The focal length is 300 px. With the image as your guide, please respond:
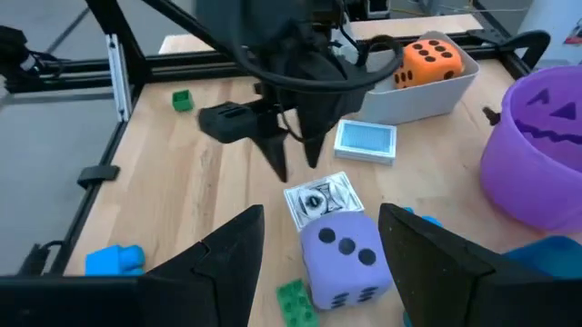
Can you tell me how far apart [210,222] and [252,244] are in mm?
334

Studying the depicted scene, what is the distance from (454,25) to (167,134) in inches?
25.93

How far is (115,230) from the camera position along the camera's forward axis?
39.7 cm

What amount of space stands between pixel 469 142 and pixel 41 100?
8.148 feet

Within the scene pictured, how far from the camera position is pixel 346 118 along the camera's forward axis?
50.5 cm

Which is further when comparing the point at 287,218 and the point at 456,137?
the point at 456,137

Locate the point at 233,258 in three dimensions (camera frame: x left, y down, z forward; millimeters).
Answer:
(14, 22, 68)

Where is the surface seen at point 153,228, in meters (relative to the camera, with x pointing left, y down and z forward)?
(0.189, 0.086, 0.396)

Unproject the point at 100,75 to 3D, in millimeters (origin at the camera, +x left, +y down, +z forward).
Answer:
(397, -185, 599)

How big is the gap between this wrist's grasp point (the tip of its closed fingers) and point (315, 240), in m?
0.193

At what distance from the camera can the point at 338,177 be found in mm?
413

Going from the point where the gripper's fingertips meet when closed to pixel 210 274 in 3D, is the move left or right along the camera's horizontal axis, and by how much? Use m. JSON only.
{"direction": "left", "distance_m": 0.027}

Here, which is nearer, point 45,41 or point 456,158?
point 456,158

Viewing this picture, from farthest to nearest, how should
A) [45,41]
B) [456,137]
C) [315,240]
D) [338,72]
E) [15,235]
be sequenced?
[45,41], [15,235], [456,137], [315,240], [338,72]

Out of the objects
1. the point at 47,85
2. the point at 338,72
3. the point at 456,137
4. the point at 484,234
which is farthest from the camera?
the point at 47,85

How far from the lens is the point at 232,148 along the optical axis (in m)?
0.479

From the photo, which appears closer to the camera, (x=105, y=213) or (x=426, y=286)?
(x=426, y=286)

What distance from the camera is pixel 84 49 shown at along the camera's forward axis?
2.280 metres

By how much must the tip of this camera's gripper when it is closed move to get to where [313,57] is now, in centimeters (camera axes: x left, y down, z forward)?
(-0.7, -10.9, 13.8)

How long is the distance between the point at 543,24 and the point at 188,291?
87.83 inches

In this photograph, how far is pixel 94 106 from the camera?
187.2cm

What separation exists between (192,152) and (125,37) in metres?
0.256

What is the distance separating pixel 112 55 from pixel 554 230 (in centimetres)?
72.3

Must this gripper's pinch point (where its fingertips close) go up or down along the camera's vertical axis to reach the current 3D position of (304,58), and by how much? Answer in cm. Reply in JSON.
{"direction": "up", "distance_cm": 10.9}

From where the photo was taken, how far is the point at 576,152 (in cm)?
39.6

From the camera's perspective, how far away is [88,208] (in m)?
0.422

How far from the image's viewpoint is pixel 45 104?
6.263 ft
